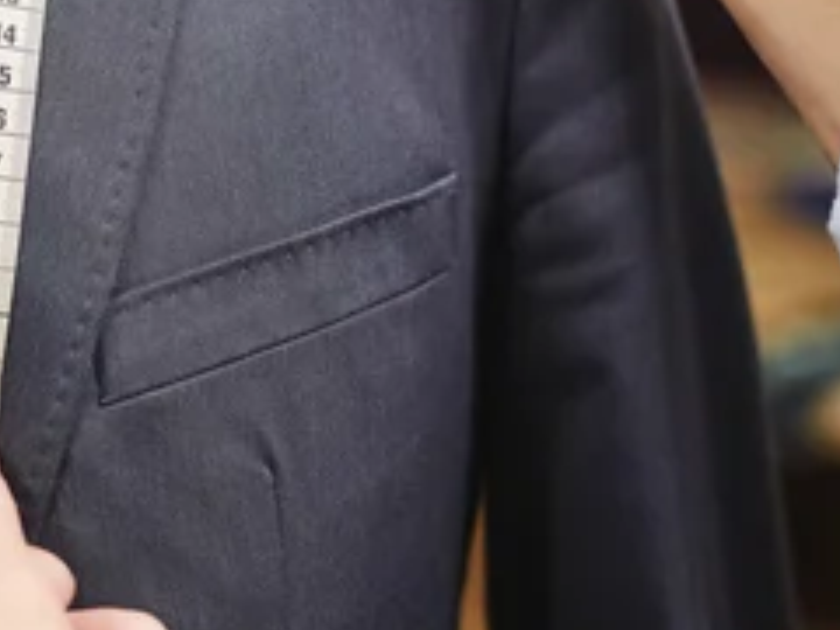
Seen from the camera, pixel (176, 425) lies at a depth of 84.8 centimeters.
The z-distance from the camera to the measuring tape at (1, 29) is 84.2 centimeters.
The welt pocket at (274, 292) has a depth from the camera of 86.0 centimeters.
Pixel (631, 201) sits 90.9 centimeters from the camera.
Pixel (302, 61) sits 86.7 centimeters from the camera.
Seen from the camera, pixel (449, 92) lies at a depth of 88.7 centimeters.
The straight-line distance between the measuring tape at (1, 29) and the welt pocket at (274, 292) is 9.6 centimeters.
